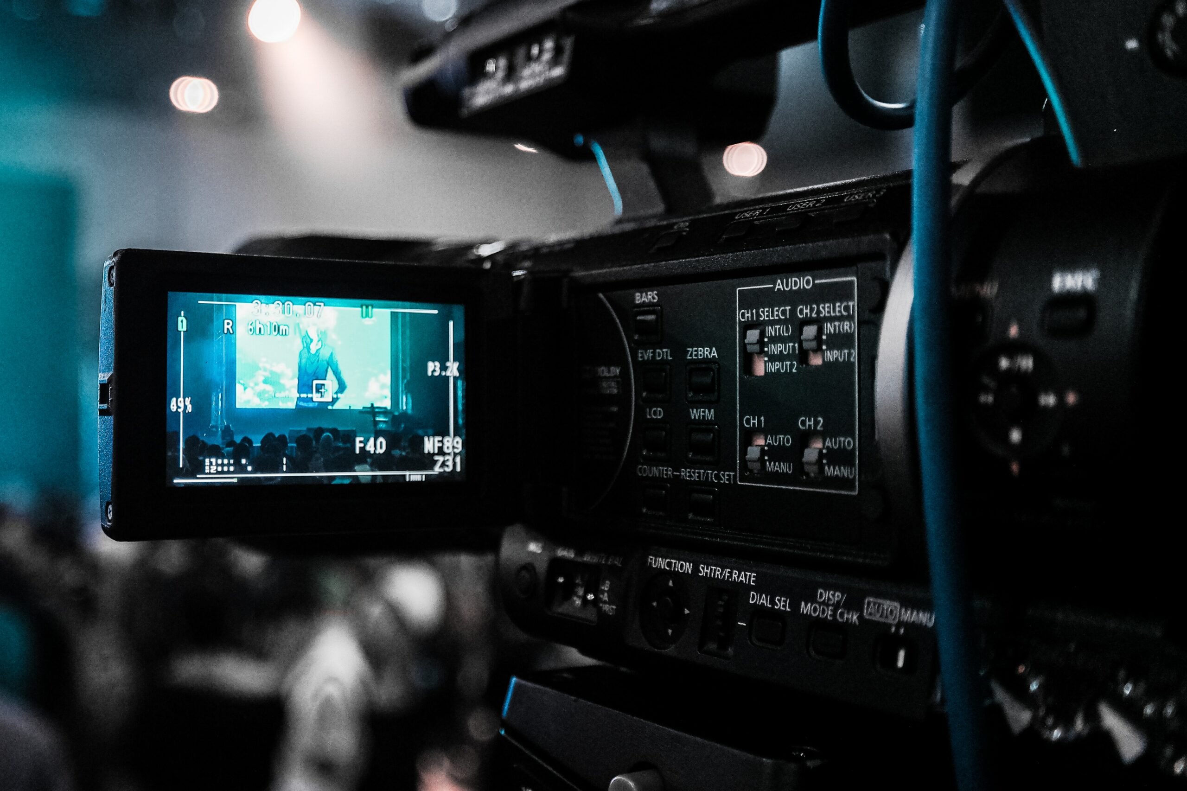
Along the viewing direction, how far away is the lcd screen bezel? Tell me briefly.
Close to 40.6 cm.
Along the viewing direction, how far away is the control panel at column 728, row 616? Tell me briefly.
Close to 37.6 cm.
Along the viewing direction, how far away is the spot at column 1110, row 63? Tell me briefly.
Close to 32.0 cm.
